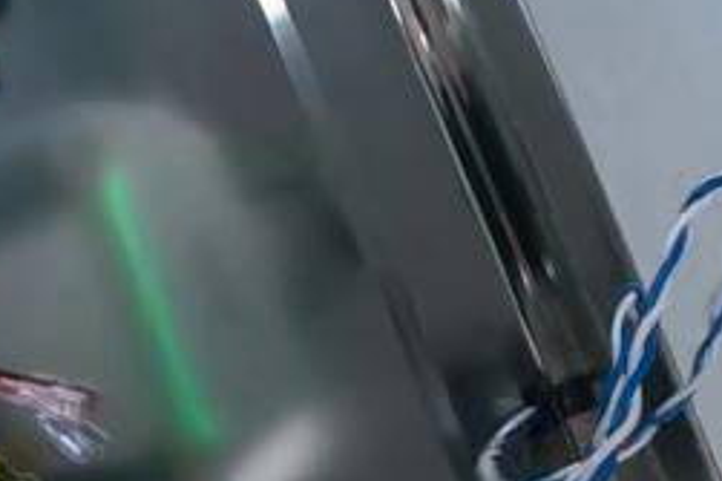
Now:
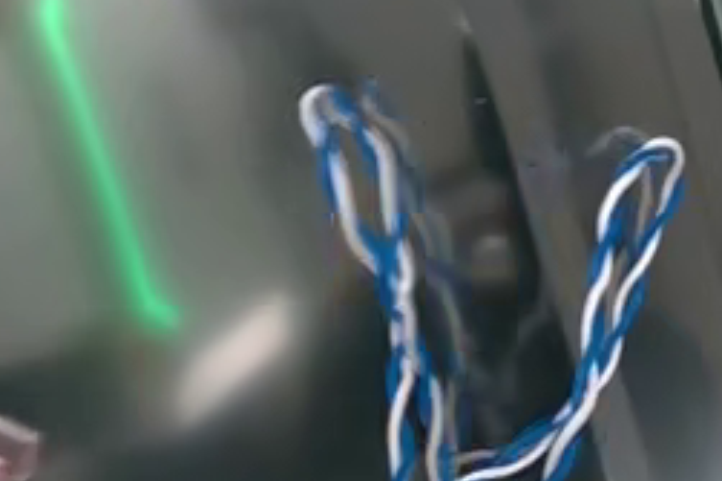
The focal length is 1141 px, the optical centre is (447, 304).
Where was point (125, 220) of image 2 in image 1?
[147, 256]
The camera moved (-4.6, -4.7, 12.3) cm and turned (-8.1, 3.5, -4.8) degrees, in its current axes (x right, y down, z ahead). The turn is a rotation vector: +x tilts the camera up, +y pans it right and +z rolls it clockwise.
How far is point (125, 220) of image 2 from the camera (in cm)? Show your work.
Match in image 1: (147, 256)
Lens distortion: small
Corrected for the turn = (147, 256) rotated by (8.1, -3.5, 4.8) degrees = (77, 61)
Shift in y = 61 - 220 = -159 px
Pixels from centre = 61 - 304 = -243 px
Depth = (focal length × move down - pixels from centre × move ahead) / shift = (1141 × (-4.7) - (-243) × 12.3) / (-159) = (-5362.7 - (-2988.9)) / (-159) = -2373.8 / (-159) = 14.9 cm
